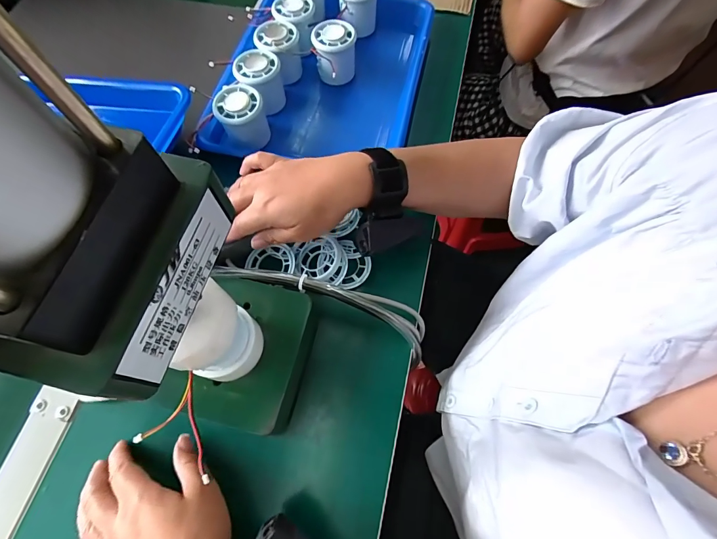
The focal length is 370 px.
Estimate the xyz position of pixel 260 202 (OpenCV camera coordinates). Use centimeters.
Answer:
(-8.8, -5.9, 32.7)

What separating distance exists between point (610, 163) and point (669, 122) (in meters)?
0.040

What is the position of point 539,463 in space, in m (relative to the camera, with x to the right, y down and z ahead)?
(0.109, 0.117, 0.221)

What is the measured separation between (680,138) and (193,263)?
30.2 cm

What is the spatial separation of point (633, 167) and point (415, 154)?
17.2 centimetres

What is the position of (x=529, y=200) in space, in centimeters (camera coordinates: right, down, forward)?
(15.7, -6.4, 33.7)

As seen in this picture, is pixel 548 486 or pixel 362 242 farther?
pixel 362 242

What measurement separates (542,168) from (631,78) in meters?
0.457

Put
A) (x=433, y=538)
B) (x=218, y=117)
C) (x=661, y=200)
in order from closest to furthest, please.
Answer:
(x=661, y=200) < (x=218, y=117) < (x=433, y=538)

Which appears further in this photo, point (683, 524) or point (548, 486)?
point (548, 486)

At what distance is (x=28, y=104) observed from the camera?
10.0 centimetres

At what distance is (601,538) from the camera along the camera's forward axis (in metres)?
0.182

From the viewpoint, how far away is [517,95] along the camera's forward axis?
0.727 m

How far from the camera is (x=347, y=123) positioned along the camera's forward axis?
56.1 cm

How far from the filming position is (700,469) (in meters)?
0.167

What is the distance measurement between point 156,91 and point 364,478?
0.462 meters

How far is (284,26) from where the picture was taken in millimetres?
471

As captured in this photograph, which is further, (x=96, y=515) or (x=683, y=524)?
(x=96, y=515)

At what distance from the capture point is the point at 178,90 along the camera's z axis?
1.312ft

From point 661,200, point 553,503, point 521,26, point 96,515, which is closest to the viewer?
point 553,503

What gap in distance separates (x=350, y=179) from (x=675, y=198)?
0.226 m

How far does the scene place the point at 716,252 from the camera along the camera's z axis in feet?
0.645

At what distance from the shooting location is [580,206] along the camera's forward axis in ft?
1.011
